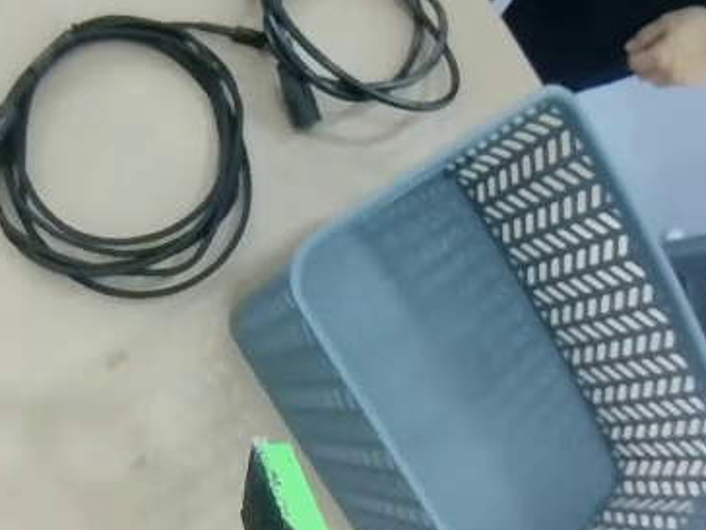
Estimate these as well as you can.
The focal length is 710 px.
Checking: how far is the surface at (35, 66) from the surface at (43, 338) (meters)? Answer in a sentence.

Taking depth into account, the surface at (35, 66) and the surface at (43, 338) are 0.168 m apart.

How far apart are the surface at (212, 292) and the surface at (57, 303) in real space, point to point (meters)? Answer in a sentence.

Going straight from the surface at (212, 292) to the surface at (57, 303) covers 0.093 m.

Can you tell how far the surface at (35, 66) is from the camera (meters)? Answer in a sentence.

The image puts the surface at (35, 66) at a depth of 0.394 m.

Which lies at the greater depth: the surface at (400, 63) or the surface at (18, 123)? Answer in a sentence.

Between the surface at (400, 63) and the surface at (18, 123), the greater distance from the camera belongs to the surface at (400, 63).

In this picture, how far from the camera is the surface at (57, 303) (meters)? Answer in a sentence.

The camera sees the surface at (57, 303) at a depth of 0.390 m.

